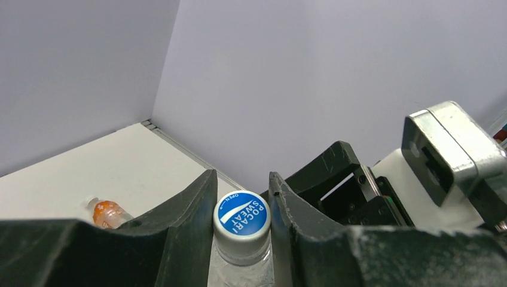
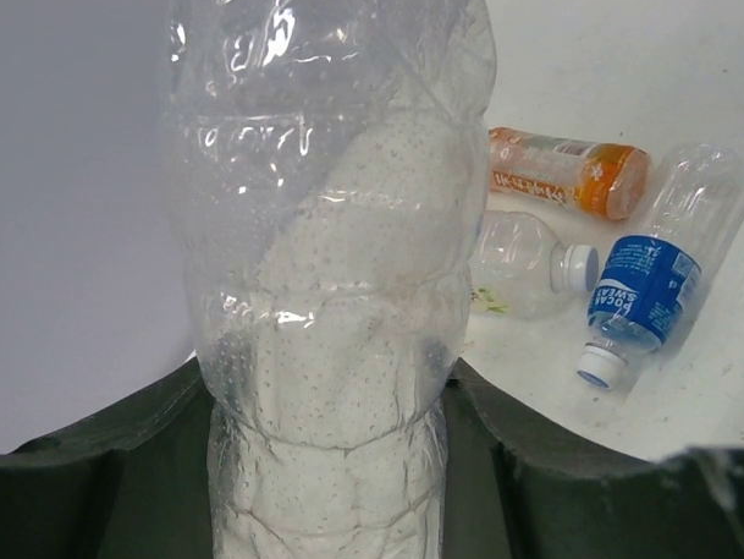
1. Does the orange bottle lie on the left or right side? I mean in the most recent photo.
right
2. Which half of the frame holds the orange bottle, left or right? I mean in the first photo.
left
